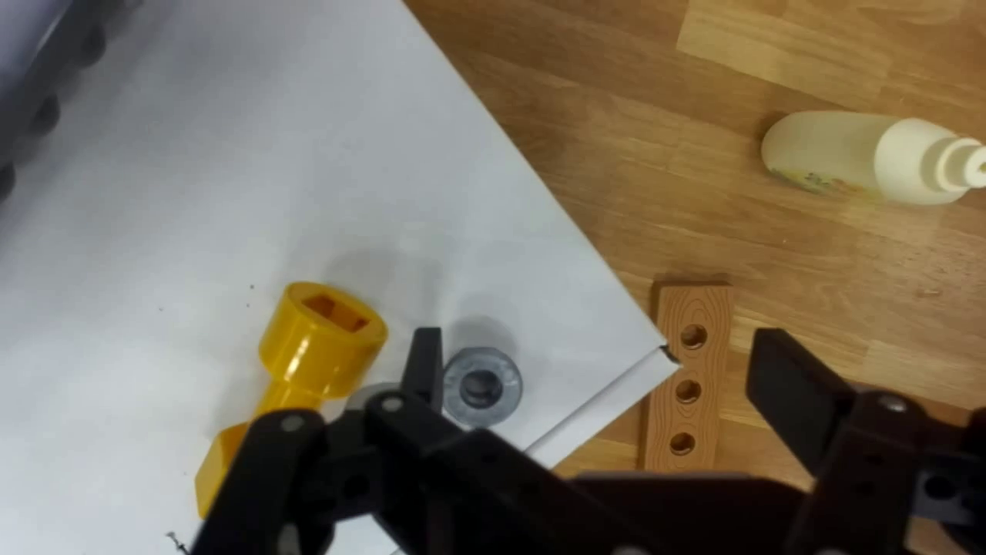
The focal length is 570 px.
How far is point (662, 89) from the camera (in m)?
0.268
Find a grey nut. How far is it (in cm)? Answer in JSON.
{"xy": [508, 388], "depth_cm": 16.6}
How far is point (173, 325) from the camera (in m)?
0.164
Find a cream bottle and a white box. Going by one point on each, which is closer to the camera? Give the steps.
Cream bottle: pixel (854, 157), depth ≈ 22.1 cm
White box: pixel (347, 162), depth ≈ 15.6 cm
Depths: 15.6 < 22.1
Closer: white box
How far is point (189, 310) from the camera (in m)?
0.163
